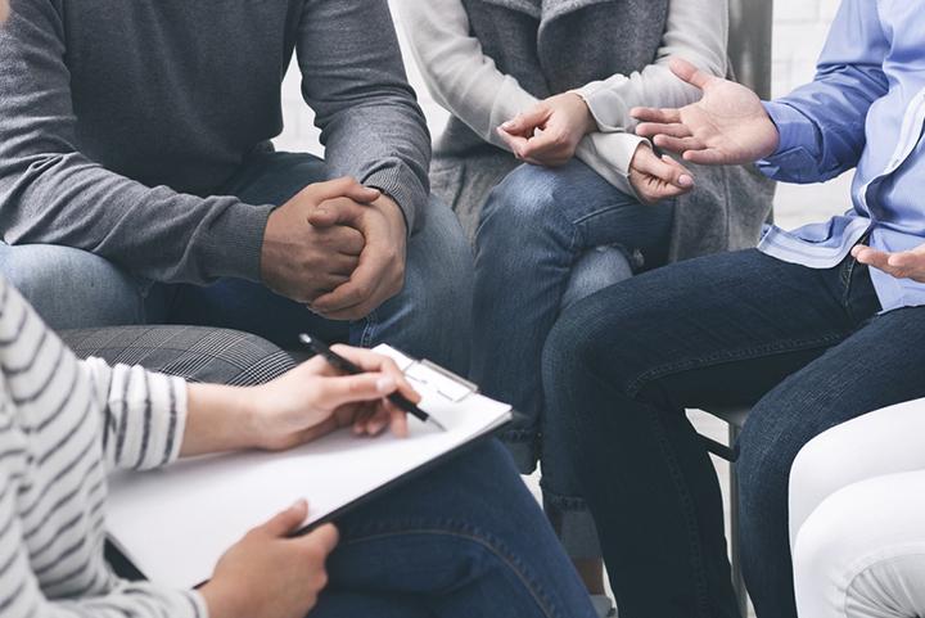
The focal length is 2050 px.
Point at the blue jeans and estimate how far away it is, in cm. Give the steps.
Location: (531, 292)
Edges: (565, 546), (573, 161)
Apparent size = sqrt((573 - 565)^2 + (546 - 161)^2) = 385 px
Actual size ≈ 41.8 cm
Depth = focal length * actual size / apparent size = 2050 * 41.8 / 385 = 222.6 cm
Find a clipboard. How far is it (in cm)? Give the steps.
Location: (269, 485)
Edges: (114, 542), (500, 404)
Apparent size = sqrt((500 - 114)^2 + (542 - 404)^2) = 410 px
Actual size ≈ 30.1 cm
Depth = focal length * actual size / apparent size = 2050 * 30.1 / 410 = 150.5 cm
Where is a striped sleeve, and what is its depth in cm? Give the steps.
Location: (139, 415)
Edges: (117, 365), (161, 465)
Apparent size = sqrt((161 - 117)^2 + (465 - 365)^2) = 109 px
Actual size ≈ 8.0 cm
Depth = focal length * actual size / apparent size = 2050 * 8.0 / 109 = 150.5 cm
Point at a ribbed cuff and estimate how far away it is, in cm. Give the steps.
Location: (237, 242)
Edges: (221, 276), (251, 206)
Apparent size = sqrt((251 - 221)^2 + (276 - 206)^2) = 76 px
Actual size ≈ 7.6 cm
Depth = focal length * actual size / apparent size = 2050 * 7.6 / 76 = 205.0 cm
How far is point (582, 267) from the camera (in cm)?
222.7
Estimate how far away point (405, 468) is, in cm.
150.5
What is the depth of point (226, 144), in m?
2.263
